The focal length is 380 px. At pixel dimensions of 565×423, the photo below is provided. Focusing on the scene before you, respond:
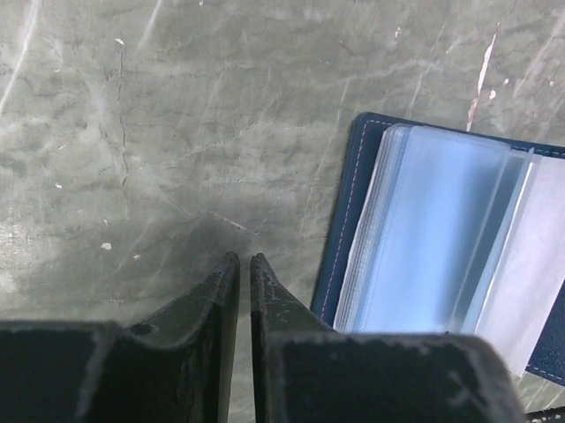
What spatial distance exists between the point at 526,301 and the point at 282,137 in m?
0.122

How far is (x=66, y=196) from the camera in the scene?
122 mm

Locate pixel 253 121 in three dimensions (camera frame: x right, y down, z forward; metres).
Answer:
(-0.011, -0.033, 0.139)

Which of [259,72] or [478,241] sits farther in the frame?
[478,241]

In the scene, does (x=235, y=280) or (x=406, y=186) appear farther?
(x=406, y=186)

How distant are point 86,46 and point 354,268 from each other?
0.127 metres

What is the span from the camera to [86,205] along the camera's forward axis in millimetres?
125

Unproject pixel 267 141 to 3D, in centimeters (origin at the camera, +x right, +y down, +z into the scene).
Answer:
(-0.6, -2.6, 14.3)

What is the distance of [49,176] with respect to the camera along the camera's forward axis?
119 millimetres

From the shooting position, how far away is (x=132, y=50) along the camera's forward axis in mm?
118

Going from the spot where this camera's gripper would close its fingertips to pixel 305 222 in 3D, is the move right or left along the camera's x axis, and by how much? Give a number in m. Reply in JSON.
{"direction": "right", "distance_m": 0.024}

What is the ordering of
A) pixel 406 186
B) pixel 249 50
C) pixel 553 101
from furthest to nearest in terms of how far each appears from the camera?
pixel 553 101 > pixel 406 186 > pixel 249 50

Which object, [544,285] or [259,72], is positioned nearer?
[259,72]

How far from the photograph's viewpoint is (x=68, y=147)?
118mm

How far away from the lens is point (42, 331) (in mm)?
33

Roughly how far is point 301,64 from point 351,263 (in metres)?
0.082

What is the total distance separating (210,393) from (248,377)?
106 mm

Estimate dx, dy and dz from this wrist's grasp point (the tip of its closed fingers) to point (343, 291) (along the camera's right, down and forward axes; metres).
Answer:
(0.041, 0.016, 0.016)

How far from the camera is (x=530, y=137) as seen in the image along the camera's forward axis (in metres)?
0.193

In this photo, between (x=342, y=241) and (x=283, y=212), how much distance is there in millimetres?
28

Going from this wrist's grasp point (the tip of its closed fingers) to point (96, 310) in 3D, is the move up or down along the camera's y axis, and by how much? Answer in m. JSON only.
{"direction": "down", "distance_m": 0.018}

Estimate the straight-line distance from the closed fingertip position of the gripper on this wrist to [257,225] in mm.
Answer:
14

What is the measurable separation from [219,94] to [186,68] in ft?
0.045

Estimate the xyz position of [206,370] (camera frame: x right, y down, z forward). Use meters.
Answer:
(-0.014, 0.028, 0.066)

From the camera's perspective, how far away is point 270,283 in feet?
0.351

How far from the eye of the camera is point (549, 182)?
5.87 inches

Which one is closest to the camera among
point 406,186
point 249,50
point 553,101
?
point 249,50
